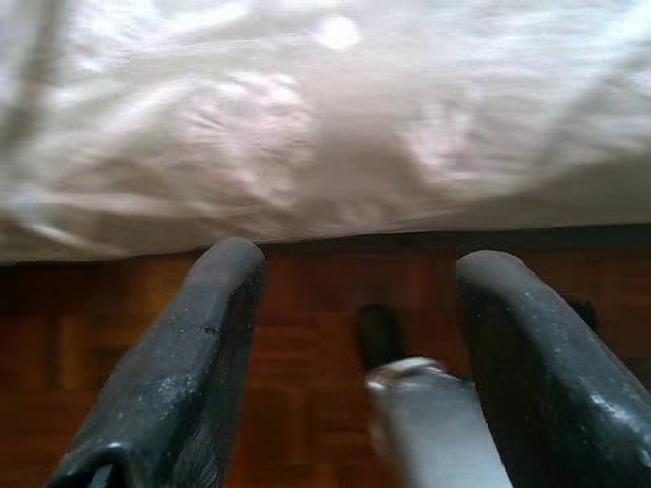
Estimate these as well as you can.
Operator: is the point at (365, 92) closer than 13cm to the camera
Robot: Nope
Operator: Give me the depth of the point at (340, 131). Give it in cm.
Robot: Approximately 28.0cm.
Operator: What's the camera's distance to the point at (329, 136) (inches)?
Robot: Its depth is about 11.1in.
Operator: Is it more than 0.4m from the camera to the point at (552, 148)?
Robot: Nope
